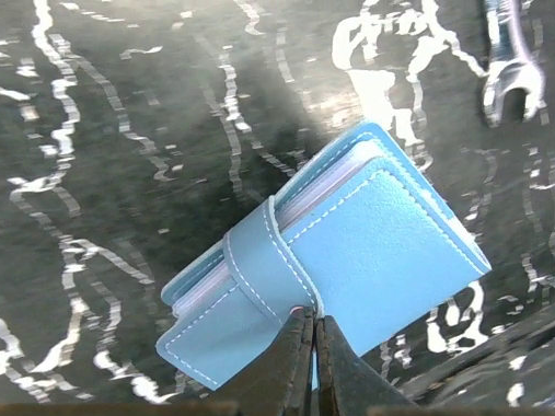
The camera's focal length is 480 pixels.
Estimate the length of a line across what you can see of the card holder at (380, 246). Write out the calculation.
True size ≈ 10.6 cm
Edges: (191, 376), (433, 188)
Size in pixels = √((433 − 191)² + (376 − 188)²) = 306 px
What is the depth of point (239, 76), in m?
0.195
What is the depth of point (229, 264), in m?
0.150
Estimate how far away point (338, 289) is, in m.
0.155
